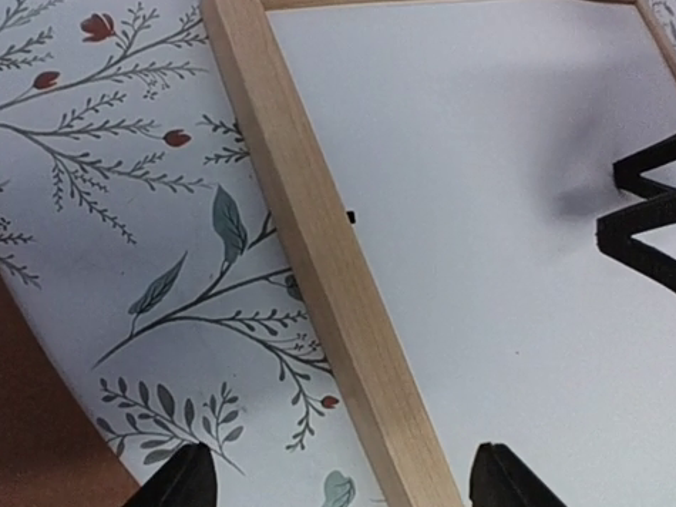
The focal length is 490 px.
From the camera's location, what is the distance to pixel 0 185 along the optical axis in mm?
148

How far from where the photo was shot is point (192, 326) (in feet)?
0.530

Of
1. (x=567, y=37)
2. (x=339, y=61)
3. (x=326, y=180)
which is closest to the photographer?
(x=326, y=180)

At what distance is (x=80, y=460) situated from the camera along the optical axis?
0.450ft

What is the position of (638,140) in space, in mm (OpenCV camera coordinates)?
(184, -67, 252)

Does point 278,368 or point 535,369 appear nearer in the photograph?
point 278,368

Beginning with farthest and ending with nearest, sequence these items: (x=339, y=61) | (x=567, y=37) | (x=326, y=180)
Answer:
(x=567, y=37)
(x=339, y=61)
(x=326, y=180)

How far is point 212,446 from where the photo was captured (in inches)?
6.07

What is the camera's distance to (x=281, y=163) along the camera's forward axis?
15.9 cm

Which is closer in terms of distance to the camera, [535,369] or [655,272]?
[655,272]

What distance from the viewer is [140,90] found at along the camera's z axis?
0.174m

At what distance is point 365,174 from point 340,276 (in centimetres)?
4.5

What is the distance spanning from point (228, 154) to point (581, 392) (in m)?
0.187

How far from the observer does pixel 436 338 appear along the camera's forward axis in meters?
0.181

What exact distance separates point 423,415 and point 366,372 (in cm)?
2.5

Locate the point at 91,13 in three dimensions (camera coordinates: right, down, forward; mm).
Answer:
(-107, -102, 173)

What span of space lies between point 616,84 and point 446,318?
0.198 metres

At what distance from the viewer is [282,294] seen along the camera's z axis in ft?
0.575

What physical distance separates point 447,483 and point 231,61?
0.561 feet

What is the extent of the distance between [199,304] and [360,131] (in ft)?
0.290

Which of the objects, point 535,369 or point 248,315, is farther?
point 535,369

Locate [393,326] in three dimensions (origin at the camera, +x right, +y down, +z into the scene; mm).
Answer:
(20, 27, 176)

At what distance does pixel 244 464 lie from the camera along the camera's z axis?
0.512 ft
